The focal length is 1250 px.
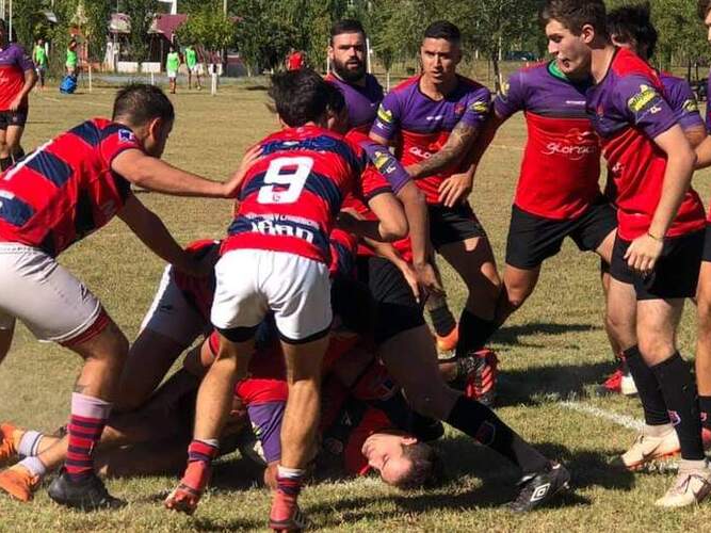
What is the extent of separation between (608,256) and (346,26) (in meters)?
2.10

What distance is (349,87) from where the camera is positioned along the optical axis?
7.47 meters

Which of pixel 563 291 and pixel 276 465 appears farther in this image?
pixel 563 291

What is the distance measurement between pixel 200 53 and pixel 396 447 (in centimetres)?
6444

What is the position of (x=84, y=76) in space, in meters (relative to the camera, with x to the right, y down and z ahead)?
(-13.41, -9.42, 61.98)

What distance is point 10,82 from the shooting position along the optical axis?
57.0 ft

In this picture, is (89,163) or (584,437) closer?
(89,163)

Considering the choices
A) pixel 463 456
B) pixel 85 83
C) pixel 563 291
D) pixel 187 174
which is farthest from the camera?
pixel 85 83

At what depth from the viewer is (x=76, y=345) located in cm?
489

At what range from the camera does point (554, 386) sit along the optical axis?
735 cm

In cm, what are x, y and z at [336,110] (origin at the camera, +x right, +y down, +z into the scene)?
(-8, -62, 496)

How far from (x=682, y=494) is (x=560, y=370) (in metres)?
2.72

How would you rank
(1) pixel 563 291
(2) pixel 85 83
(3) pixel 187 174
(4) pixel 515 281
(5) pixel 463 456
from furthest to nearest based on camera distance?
1. (2) pixel 85 83
2. (1) pixel 563 291
3. (4) pixel 515 281
4. (5) pixel 463 456
5. (3) pixel 187 174

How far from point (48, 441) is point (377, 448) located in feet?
4.63

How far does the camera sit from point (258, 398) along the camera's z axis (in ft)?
17.6

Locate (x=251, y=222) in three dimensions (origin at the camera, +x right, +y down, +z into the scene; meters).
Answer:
(-0.38, -0.16, 4.52)

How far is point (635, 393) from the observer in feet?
23.5

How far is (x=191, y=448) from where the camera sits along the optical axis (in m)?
4.70

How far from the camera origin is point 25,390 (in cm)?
687

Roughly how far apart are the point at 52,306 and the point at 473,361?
2.84 m

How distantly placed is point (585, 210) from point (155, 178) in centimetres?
303

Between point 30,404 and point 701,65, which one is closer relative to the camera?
point 30,404

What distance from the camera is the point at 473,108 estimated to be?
7.22 meters
